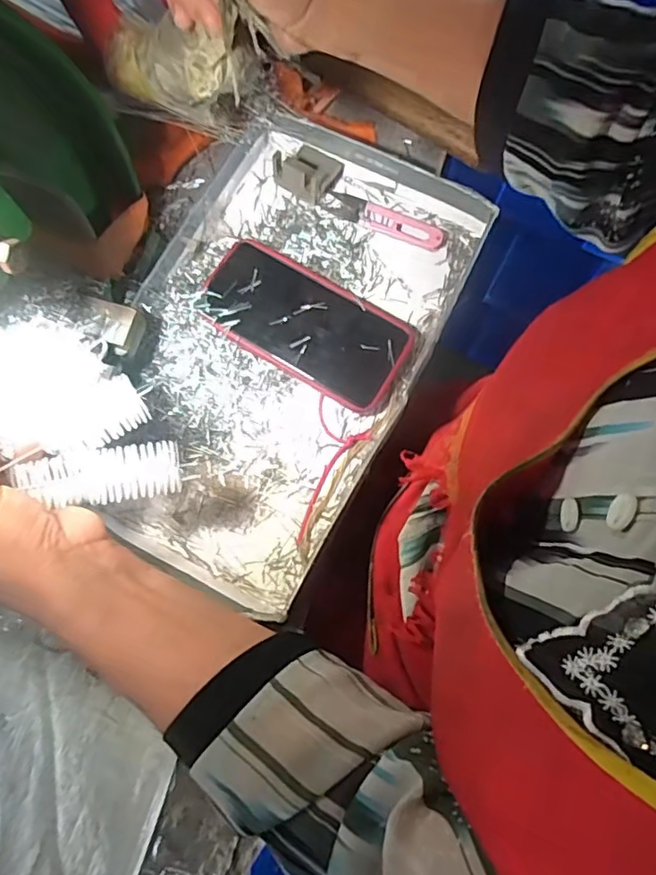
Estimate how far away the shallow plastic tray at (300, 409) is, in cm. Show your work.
Edge pixels: (386, 154), (153, 560)
Real span: about 35.4 cm
Apparent span = sqrt((386 - 153)^2 + (560 - 154)^2) = 468 px
Focal length: about 580 px
Depth = focal length * real span / apparent span = 580 * 35.4 / 468 = 43.9 cm
